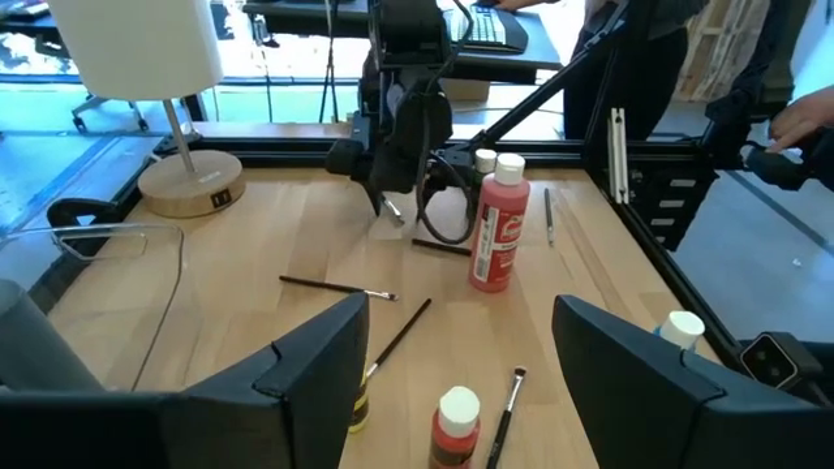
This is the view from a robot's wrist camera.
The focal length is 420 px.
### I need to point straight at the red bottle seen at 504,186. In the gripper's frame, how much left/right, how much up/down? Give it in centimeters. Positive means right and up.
(7.2, -3.9)

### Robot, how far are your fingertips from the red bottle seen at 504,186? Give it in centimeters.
32.7

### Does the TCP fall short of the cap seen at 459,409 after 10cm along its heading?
Yep.

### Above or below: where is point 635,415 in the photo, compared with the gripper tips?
Below.

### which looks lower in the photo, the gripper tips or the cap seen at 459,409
The cap seen at 459,409.

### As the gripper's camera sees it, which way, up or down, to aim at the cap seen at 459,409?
down

